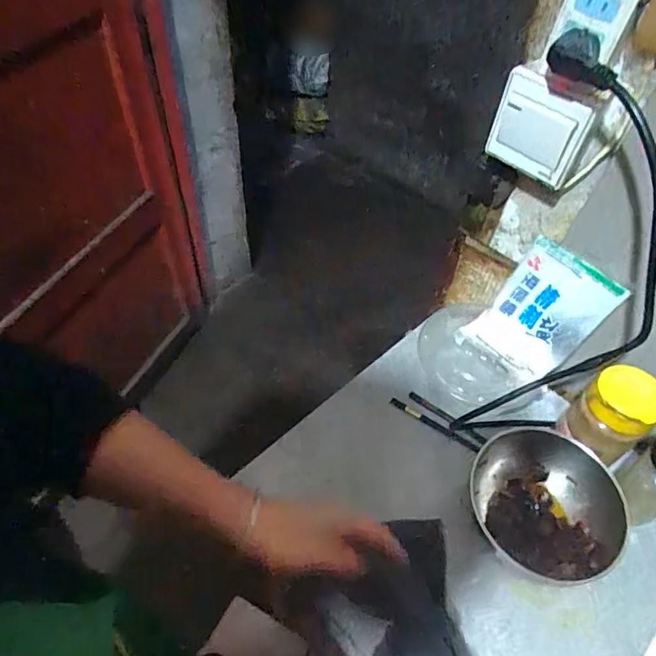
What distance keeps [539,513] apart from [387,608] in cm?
18.8

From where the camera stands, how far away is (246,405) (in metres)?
1.408

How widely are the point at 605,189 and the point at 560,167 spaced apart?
5.3cm

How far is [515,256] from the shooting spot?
59.7 centimetres

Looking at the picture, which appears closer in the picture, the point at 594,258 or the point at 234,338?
the point at 594,258

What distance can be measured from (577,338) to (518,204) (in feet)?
0.522

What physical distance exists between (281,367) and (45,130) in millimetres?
800

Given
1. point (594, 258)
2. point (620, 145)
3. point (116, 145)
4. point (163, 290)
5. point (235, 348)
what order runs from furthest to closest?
point (235, 348) → point (163, 290) → point (116, 145) → point (594, 258) → point (620, 145)

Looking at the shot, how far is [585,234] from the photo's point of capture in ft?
1.690

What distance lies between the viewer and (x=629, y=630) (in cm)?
47.6

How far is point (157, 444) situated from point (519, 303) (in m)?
0.386

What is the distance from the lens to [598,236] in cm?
50.6

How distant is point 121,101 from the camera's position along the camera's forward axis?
83.0 centimetres

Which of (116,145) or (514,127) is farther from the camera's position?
(116,145)

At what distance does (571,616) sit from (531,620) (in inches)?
1.46

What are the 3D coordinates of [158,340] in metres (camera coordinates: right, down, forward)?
(-0.478, 0.035, 1.432)

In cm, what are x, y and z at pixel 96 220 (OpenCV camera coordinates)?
(-45.6, -21.3, 100.0)

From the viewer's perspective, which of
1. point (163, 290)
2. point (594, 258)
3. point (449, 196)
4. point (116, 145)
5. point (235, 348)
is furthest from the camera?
point (235, 348)

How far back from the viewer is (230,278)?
1.533 m

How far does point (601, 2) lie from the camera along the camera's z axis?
37.8cm

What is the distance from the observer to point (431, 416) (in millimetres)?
604

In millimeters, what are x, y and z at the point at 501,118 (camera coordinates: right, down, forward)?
(165, -198, 479)

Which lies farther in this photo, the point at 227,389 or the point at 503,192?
the point at 227,389
